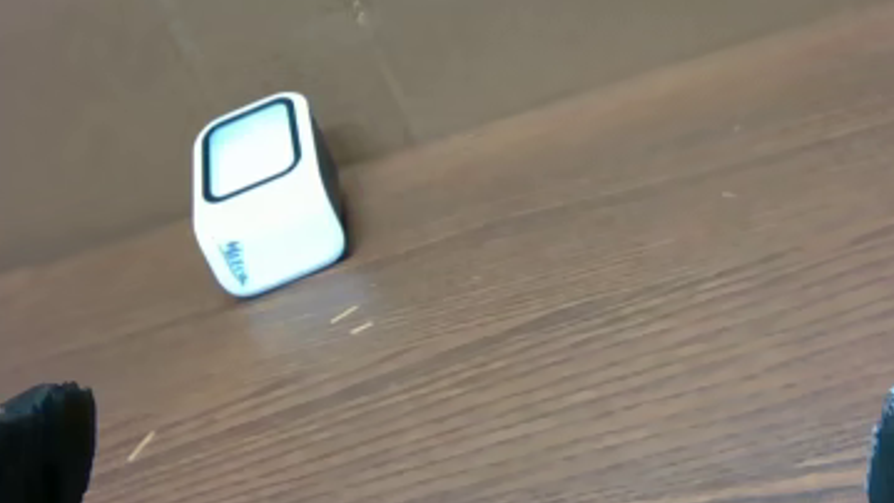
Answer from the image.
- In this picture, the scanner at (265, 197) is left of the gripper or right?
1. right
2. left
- 2
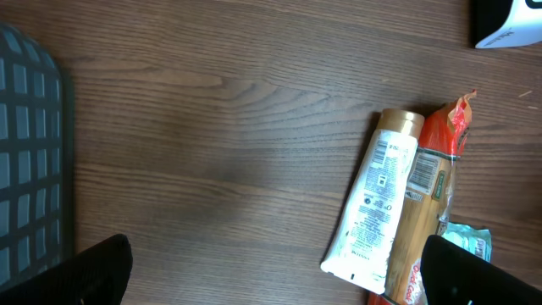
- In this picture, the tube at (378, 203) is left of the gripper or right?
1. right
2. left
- 1
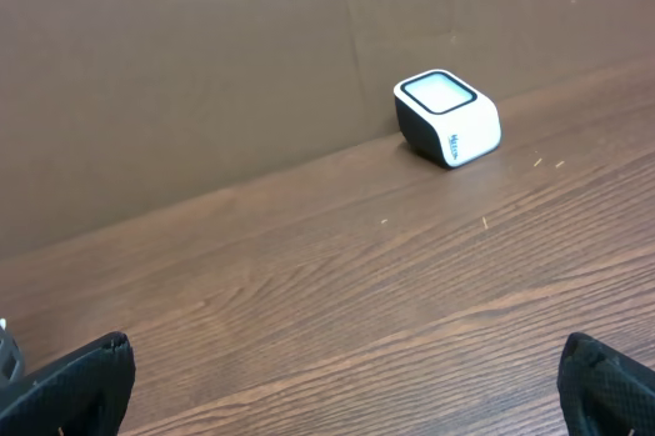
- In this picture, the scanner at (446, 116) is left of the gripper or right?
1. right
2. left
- 1
